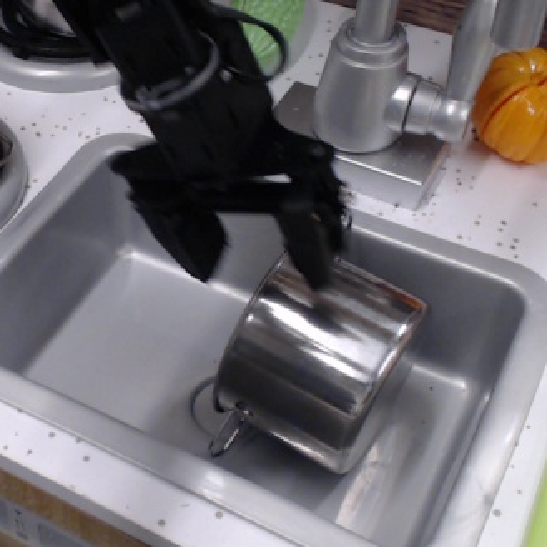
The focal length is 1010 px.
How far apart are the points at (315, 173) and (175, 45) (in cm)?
7.6
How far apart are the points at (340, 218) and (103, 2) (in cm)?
13.4
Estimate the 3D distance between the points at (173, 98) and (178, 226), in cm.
8.4
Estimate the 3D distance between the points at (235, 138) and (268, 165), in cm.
1.7
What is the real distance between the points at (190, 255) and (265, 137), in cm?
6.9
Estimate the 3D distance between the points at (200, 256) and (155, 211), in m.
0.04
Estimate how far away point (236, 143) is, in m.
0.39
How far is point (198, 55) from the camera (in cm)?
35.7
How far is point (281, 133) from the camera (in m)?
0.39
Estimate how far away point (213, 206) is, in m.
0.42
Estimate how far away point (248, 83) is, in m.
0.39
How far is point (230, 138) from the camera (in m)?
0.38
